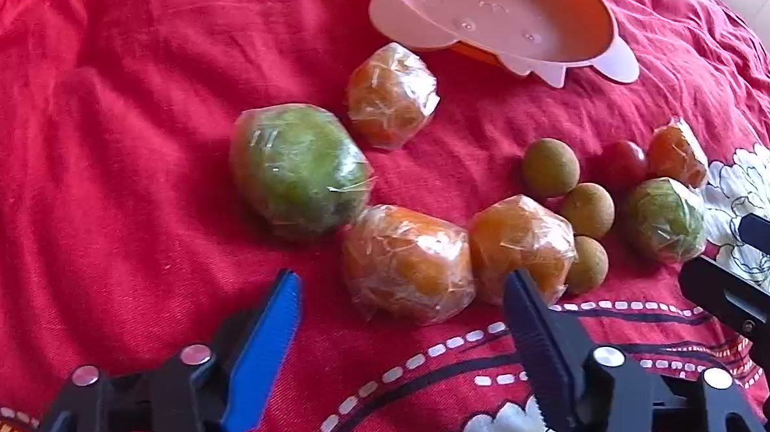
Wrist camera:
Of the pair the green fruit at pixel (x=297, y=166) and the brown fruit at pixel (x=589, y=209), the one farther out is the brown fruit.
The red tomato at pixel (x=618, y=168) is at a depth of 7 in.
